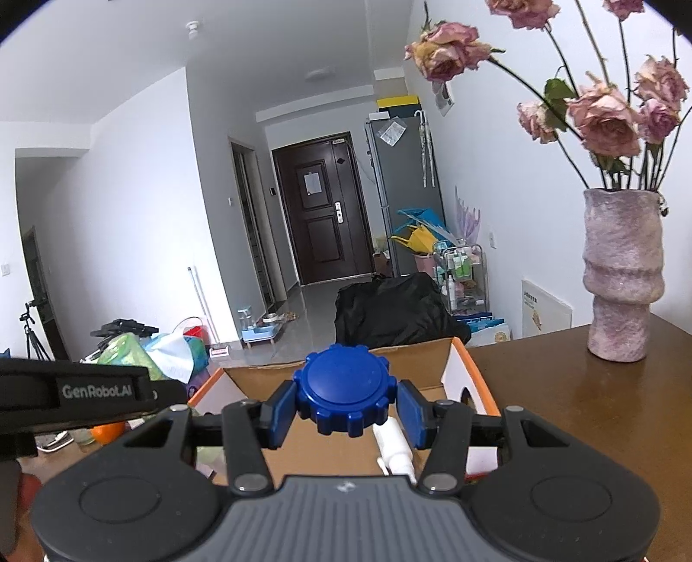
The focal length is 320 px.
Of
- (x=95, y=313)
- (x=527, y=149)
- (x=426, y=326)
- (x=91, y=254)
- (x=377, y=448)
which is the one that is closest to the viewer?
(x=377, y=448)

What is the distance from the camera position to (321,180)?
4.396 metres

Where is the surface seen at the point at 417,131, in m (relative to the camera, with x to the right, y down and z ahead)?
(0.629, -1.636, 2.532)

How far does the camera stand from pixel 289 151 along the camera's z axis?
4.255 meters

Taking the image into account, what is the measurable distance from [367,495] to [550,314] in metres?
1.255

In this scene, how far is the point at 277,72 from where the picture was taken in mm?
2773

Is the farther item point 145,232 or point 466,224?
point 145,232

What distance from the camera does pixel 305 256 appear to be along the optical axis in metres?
4.747

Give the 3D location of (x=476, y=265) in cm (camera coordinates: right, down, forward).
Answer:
(76.9, -28.2, 181.0)

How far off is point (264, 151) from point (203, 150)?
1.846 metres

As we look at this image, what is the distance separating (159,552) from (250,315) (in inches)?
117.47

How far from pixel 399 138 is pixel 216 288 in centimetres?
210.3

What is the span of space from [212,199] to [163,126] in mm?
887

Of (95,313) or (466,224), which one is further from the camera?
(95,313)

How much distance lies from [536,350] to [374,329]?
3.450 feet

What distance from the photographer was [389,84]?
115.37 inches

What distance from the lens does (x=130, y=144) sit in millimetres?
2235

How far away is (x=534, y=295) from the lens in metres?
1.178

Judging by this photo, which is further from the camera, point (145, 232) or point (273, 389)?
point (145, 232)

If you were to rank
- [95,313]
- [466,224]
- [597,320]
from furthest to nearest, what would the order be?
[95,313], [466,224], [597,320]

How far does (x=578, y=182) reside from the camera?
2.362 feet

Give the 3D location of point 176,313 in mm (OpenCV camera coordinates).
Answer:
(-1616, 12, 2733)

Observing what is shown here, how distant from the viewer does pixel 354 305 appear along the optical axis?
1.479m
